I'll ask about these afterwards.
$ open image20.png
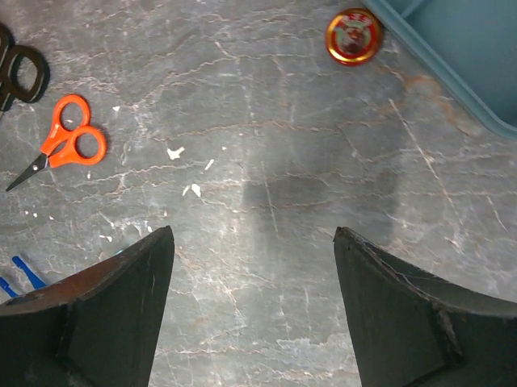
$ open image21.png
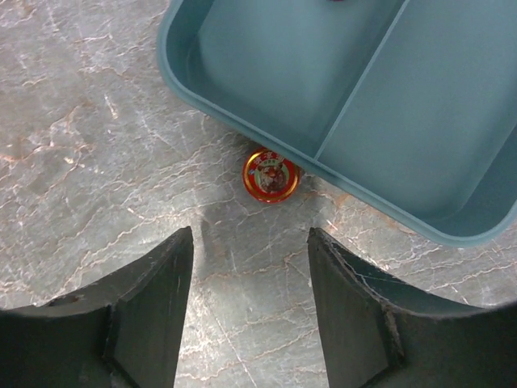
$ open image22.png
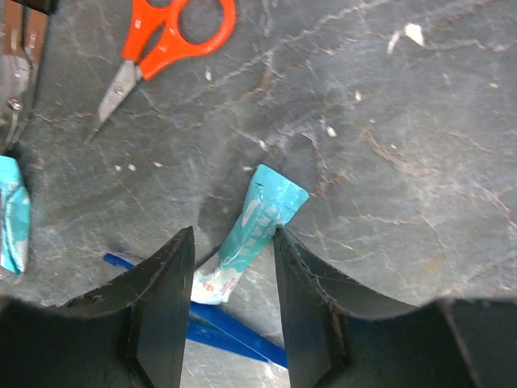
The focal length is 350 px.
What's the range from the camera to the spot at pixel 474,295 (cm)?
15 cm
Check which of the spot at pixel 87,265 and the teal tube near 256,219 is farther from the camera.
the spot at pixel 87,265
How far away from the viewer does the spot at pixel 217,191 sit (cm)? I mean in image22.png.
15 cm
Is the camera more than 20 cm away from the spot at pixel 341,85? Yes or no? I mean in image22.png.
no
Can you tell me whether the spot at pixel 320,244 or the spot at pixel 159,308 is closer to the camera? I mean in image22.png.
the spot at pixel 159,308
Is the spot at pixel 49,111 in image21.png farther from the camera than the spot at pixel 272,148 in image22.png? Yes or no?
yes
